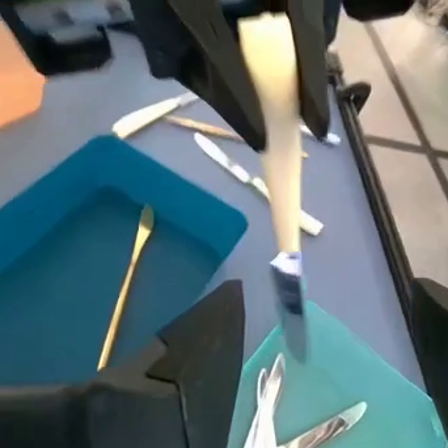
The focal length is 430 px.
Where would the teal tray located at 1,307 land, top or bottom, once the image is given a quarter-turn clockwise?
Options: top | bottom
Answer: top
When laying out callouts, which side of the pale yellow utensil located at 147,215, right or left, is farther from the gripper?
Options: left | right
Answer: left
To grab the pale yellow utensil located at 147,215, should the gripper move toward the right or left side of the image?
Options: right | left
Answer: left
